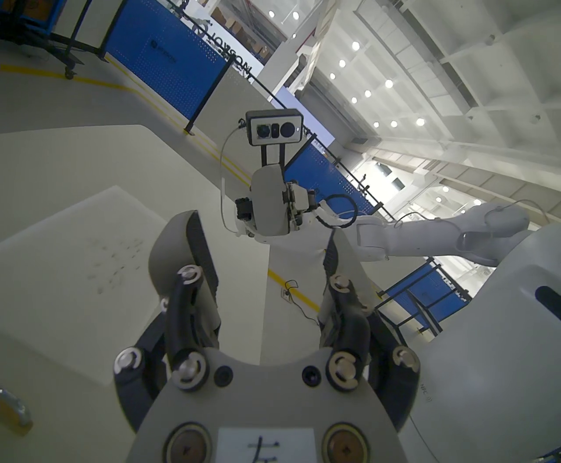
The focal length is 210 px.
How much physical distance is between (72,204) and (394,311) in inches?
163.49

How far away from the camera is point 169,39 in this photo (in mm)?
2313

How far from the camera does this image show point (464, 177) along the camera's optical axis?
5.010 metres

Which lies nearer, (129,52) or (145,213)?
(145,213)

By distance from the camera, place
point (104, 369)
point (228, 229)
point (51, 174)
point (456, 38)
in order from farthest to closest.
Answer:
point (456, 38)
point (228, 229)
point (51, 174)
point (104, 369)

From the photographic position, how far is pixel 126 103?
209.6 centimetres

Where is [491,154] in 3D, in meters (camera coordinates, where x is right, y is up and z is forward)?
(4.982, 1.741, 4.387)

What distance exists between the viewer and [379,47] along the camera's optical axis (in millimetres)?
4443

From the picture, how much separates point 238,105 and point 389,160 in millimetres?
5189

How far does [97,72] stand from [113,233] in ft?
9.564

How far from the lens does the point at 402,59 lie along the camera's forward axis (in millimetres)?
4288

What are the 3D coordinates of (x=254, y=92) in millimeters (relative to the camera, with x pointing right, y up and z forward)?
(-223, 1718, 2536)

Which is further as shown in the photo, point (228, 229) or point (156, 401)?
point (228, 229)

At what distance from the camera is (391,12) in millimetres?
3588

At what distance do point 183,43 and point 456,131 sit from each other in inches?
240.69

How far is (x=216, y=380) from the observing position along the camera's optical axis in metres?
0.060

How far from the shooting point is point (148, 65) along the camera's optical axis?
2430 mm

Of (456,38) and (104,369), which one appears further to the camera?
(456,38)

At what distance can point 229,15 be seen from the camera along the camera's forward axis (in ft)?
14.921

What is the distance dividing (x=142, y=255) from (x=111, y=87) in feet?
9.075

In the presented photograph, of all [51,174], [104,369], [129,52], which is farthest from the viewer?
[129,52]

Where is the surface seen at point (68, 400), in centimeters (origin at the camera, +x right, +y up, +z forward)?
(-20.2, -16.7, 18.3)

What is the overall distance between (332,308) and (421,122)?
713.7 centimetres
